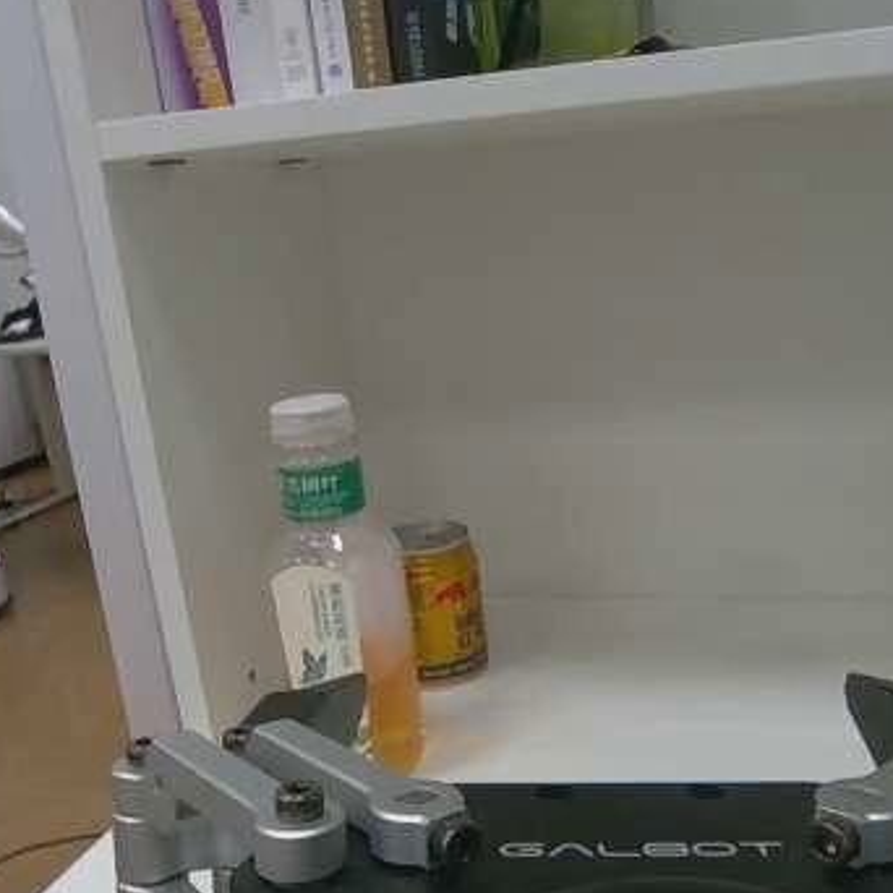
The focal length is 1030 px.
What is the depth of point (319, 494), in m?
0.499
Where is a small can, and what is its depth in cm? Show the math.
Pixel: (442, 573)
Edge pixels: (432, 523), (458, 677)
Size in pixels = sqrt((458 - 432)^2 + (677 - 523)^2) = 156 px
Real size: about 9.7 cm
Distance = focal length * real size / size in pixels = 1030 * 9.7 / 156 = 64.0 cm
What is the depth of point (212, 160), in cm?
56.1
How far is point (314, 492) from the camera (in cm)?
49.9
